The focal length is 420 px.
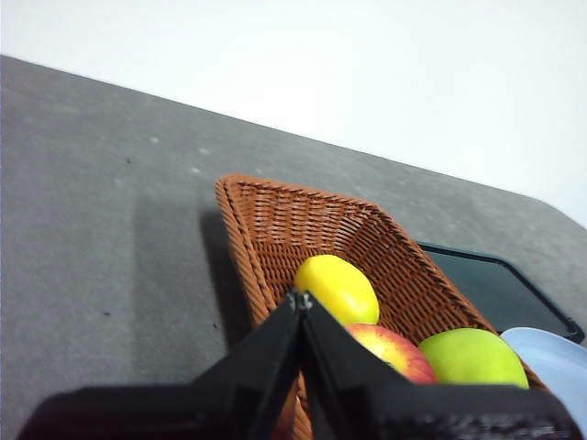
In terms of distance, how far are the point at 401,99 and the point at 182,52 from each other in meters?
0.430

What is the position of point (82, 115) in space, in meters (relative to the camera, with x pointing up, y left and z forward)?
(0.133, 0.276, 0.530)

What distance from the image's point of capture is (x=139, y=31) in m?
0.647

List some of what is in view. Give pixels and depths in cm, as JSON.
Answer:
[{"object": "red apple", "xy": [392, 351], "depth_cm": 23.0}, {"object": "green fruit", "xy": [472, 357], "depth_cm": 25.0}, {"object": "yellow lemon", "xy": [337, 286], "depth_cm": 30.2}]

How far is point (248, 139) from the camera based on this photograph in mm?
686

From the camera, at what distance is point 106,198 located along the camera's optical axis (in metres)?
0.395

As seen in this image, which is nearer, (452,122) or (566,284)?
(566,284)

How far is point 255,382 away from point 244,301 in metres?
0.267

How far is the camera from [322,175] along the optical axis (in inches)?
26.51

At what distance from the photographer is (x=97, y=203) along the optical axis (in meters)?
0.383

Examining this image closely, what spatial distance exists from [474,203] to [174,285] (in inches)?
28.07

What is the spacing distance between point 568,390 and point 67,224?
48.5 cm

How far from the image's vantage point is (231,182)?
0.377m

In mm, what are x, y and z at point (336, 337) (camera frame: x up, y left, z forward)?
(-28, -8, 98)

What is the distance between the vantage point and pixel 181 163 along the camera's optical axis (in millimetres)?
519

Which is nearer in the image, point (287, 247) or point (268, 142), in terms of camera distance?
point (287, 247)

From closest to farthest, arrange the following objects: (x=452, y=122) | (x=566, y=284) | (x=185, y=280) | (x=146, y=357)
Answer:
1. (x=146, y=357)
2. (x=185, y=280)
3. (x=566, y=284)
4. (x=452, y=122)

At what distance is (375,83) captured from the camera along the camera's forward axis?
31.99 inches
